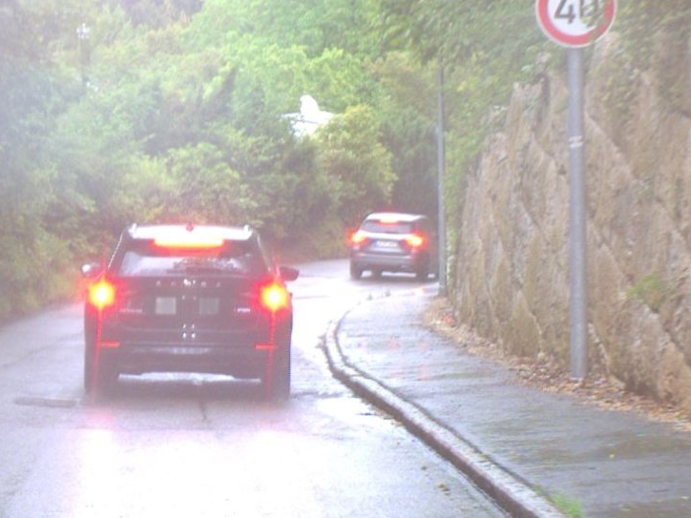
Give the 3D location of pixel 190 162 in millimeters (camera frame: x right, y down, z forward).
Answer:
(-3648, -2260, 76945)

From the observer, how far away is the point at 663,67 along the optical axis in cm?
2309

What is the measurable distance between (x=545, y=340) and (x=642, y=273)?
6297 millimetres

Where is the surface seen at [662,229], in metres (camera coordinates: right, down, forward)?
(2.32, -0.21, 24.00)

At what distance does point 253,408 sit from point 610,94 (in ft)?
17.9

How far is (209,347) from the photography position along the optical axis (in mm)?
26328

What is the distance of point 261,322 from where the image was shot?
26.4m

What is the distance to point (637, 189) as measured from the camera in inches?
1005

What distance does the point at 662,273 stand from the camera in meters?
24.0

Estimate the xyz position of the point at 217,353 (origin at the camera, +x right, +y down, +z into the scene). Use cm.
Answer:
(-104, 76, 2648)

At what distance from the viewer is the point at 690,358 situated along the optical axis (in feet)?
72.6

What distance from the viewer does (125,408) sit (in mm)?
24118

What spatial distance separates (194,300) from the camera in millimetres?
26385

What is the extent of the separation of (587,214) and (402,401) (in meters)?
4.30

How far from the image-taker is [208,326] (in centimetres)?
2637
